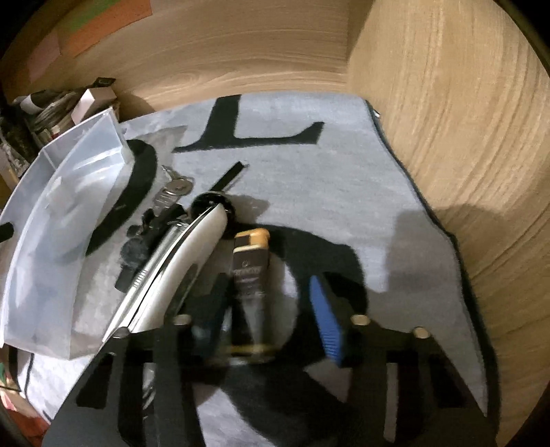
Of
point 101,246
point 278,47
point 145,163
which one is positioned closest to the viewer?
point 101,246

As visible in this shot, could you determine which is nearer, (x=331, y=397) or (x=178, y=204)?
(x=331, y=397)

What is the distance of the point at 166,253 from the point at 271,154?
0.138 metres

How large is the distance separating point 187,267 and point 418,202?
18.2 centimetres

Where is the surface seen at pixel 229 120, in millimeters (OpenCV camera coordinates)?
(-52, -140, 247)

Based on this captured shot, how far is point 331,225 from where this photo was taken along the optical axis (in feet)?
0.481

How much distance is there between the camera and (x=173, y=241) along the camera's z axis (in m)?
0.125

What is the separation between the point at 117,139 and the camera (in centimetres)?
18.7

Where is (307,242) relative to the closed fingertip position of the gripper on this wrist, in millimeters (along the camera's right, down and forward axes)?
(24, -27, 10)

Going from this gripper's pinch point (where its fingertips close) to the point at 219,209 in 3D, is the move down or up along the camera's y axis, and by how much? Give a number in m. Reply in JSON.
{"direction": "up", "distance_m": 0.048}

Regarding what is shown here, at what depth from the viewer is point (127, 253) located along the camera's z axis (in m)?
0.118

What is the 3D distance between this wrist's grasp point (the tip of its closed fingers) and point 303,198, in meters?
0.073

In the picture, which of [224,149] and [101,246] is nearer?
[101,246]

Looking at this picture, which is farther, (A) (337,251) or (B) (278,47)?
(B) (278,47)

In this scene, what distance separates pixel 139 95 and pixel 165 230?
1.135 feet

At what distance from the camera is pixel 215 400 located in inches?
3.28

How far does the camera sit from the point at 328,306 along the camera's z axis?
0.083m

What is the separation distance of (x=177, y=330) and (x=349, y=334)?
63 mm

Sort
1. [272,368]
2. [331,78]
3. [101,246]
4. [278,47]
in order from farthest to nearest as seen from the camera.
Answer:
[331,78], [278,47], [101,246], [272,368]

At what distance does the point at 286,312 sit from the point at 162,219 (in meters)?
0.106

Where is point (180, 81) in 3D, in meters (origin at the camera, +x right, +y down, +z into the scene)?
(-0.158, -0.260, 0.286)

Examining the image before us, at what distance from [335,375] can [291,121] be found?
254 mm

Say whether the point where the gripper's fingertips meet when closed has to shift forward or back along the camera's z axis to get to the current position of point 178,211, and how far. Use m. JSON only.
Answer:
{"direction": "forward", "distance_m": 0.020}

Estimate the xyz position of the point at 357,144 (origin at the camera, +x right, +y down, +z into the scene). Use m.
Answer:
(0.093, -0.089, 0.201)

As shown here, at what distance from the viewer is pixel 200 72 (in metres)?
0.278

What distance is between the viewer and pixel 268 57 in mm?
264

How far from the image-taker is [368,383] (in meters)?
0.045
